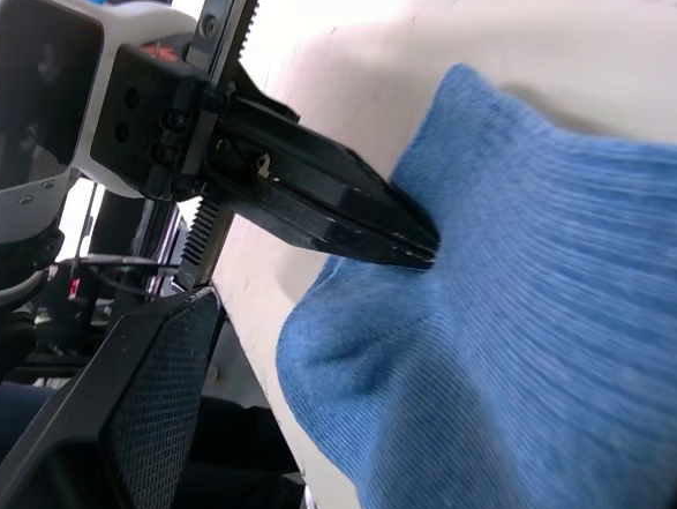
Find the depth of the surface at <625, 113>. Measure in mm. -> 90 millimeters
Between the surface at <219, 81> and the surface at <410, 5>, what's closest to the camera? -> The surface at <219, 81>
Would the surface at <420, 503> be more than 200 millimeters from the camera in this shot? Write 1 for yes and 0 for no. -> 0
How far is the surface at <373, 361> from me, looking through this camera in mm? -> 116 millimeters
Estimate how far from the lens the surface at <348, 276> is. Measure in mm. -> 135 millimeters
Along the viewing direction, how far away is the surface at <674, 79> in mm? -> 85 millimeters
